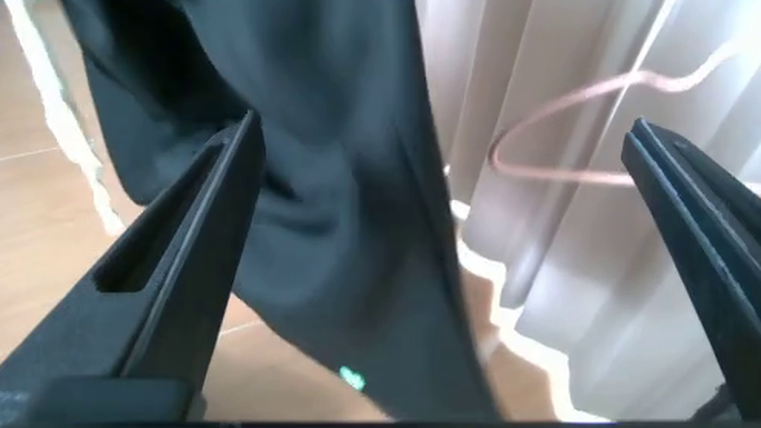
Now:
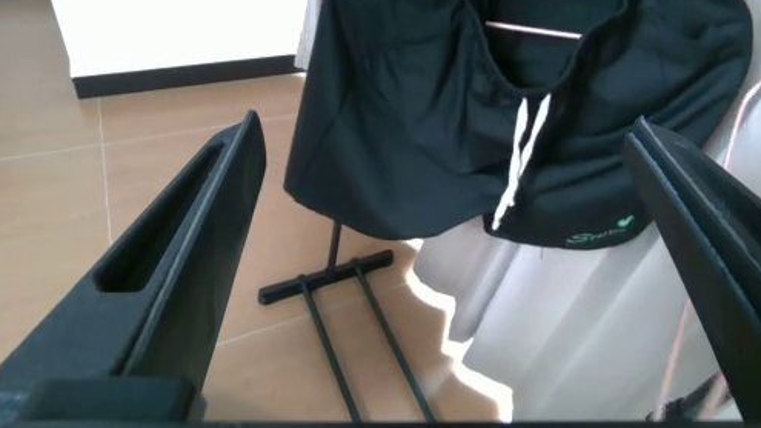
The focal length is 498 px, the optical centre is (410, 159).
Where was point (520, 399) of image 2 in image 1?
[577, 366]
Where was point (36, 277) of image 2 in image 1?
[94, 259]
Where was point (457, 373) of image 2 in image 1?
[507, 342]
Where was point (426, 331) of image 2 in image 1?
[477, 299]
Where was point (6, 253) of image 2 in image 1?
[66, 237]
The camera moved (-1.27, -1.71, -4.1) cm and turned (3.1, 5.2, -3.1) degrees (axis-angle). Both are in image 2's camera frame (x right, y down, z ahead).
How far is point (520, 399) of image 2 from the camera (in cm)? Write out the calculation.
Same point in image 1: (577, 366)
Lens distortion: small
Corrected for the turn = (577, 366) rotated by (-3.1, -5.2, 3.1) degrees = (519, 400)
Disparity in x = 519 - 520 = -1 px, too small to triangulate
Depth by eye ≈ 119.5 cm
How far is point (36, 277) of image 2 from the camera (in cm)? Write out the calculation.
Same point in image 1: (94, 259)
Lens distortion: too large to triangulate
Depth by eye ≈ 123.4 cm
